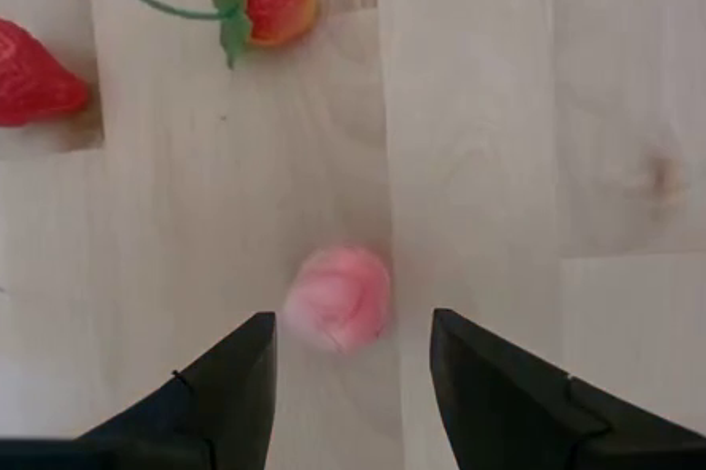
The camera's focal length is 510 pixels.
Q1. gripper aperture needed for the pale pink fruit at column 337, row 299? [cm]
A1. around 3.0 cm

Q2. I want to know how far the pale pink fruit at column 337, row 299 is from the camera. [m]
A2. around 0.139 m

